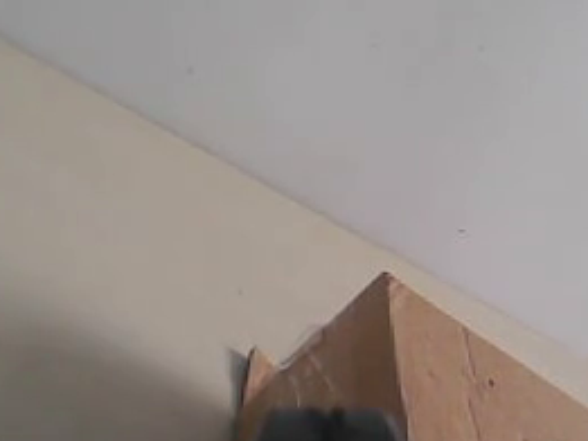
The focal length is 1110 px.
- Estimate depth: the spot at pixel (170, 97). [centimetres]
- Approximately 72.6 cm.
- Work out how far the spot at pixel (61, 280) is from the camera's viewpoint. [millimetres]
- 532 mm or so.
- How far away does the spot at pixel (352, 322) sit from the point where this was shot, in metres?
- Its depth is about 0.478 m.
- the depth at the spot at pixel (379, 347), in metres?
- Approximately 0.441 m.
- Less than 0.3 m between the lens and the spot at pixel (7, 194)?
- no
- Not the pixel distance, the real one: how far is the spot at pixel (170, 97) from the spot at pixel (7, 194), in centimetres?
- I get 19.0 cm.
